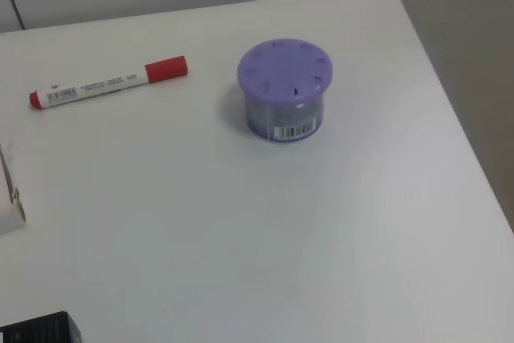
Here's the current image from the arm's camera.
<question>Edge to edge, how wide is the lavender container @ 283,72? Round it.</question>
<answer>Close to 6 centimetres.</answer>
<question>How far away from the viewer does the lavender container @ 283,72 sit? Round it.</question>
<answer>Approximately 48 centimetres.</answer>
